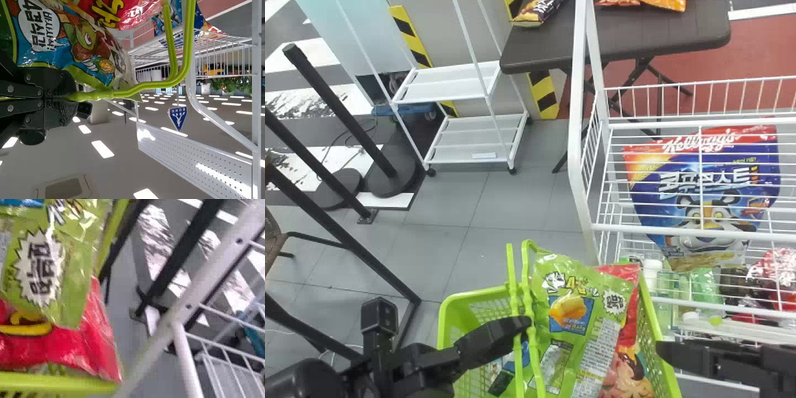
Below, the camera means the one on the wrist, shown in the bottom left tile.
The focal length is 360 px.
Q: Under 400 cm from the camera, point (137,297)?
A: yep
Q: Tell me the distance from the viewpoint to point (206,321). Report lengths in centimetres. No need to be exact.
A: Roughly 251 cm from the viewpoint.
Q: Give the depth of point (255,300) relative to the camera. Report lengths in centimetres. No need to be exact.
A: It's about 189 cm away.
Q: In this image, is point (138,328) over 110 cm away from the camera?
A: yep
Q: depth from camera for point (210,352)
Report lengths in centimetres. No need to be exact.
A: That's 217 cm.
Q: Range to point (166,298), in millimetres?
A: 2463 mm or so.
